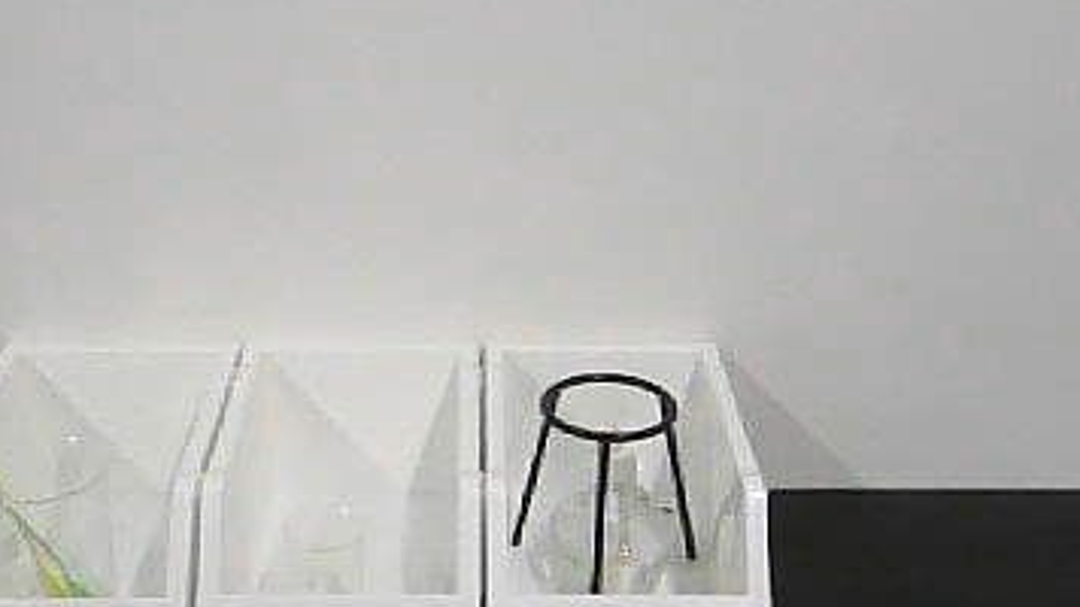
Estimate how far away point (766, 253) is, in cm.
96.6
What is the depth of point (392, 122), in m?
0.929
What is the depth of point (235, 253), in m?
0.963
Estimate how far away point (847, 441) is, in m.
1.015
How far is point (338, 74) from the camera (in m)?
0.918
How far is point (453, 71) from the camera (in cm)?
91.8
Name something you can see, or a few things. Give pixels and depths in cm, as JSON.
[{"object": "clear glass flask", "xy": [638, 529], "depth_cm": 91.3}, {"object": "clear beaker with yellow stick", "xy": [59, 514], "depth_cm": 99.4}, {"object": "small clear glass beaker", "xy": [326, 532], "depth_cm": 97.2}]
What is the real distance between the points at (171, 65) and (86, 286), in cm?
15.8
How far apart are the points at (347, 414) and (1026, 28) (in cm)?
49.3
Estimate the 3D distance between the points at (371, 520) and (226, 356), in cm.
14.8
